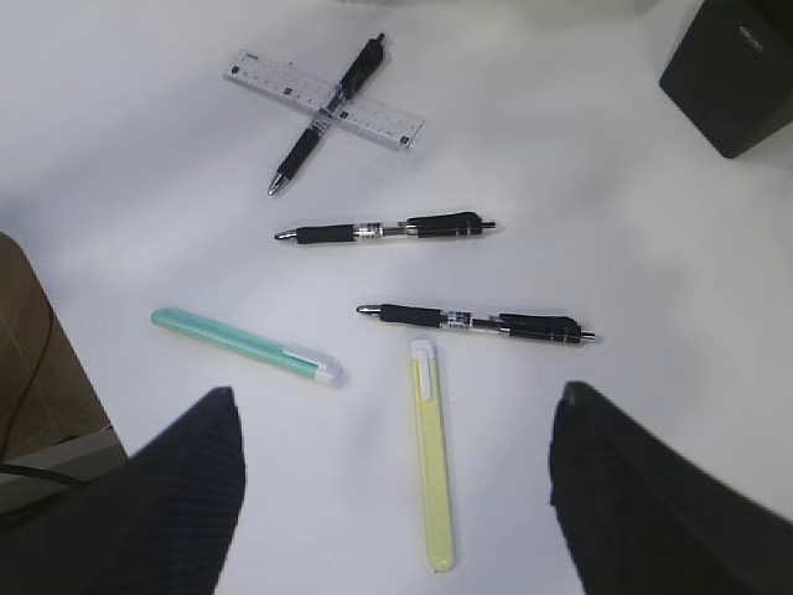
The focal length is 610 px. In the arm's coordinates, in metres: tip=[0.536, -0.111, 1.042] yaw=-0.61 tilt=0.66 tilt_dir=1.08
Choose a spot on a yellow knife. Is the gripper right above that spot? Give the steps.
Yellow knife: at (433, 466)
Where the gripper would land: (424, 409)
Error right in the image ≈ 0.004 m
Error up in the image ≈ -0.032 m
Image right, in the arm's axes = (cos(yaw), sin(yaw)) = (cos(-0.61), sin(-0.61)) = (0.820, -0.573)
Image up, in the arm's axes = (-sin(yaw), cos(yaw)) = (0.573, 0.820)
Move = error right × image right + error up × image up = 0.004 × (0.820, -0.573) + (-0.032) × (0.573, 0.820) = (-0.015, -0.029) m
Goal = tip + move = (0.536, -0.111) + (-0.015, -0.029) = (0.521, -0.140) m
Length of the move = √((-0.015)² + (-0.029)²) = 0.033 m
Lined up (within 0.02 m)? 0.033 ≥ 0.02, so no
